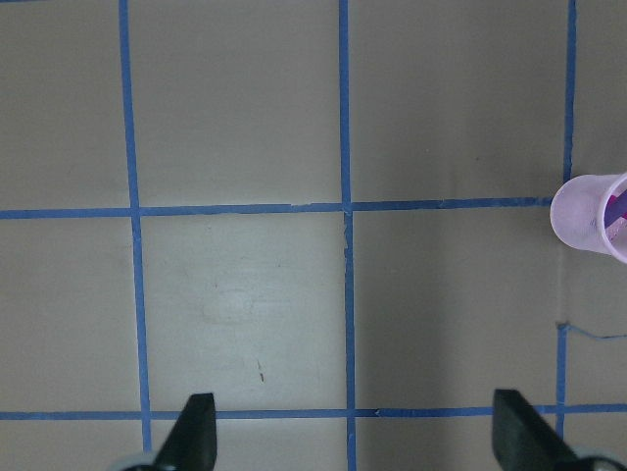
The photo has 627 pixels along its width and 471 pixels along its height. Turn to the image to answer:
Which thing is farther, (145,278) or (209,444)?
(145,278)

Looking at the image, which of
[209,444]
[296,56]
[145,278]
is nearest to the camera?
[209,444]

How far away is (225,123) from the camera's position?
0.509m

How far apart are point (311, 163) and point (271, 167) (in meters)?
0.044

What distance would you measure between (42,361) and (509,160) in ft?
1.945

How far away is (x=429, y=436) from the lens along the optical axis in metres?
0.545

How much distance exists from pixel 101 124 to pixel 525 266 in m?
0.504

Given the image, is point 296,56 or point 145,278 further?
point 145,278

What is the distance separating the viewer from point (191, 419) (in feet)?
0.406

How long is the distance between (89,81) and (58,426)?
1.355 ft

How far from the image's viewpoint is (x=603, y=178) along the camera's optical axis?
448 millimetres

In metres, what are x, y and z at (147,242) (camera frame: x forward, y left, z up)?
(0.529, 0.201, -0.009)

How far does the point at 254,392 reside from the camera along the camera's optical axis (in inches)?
21.46

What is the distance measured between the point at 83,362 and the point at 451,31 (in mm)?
565

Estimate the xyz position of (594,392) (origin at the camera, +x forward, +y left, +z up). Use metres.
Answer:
(0.530, -0.317, -0.184)

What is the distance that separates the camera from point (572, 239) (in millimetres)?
482

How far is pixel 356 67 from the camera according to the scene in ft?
1.631

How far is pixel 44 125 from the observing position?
51.5 centimetres

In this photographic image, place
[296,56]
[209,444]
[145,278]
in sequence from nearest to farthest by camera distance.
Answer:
[209,444] → [296,56] → [145,278]

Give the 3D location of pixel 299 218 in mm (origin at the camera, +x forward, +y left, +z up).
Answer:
(519, 26, 19)

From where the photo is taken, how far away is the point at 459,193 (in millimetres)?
511

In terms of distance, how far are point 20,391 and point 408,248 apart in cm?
49.7
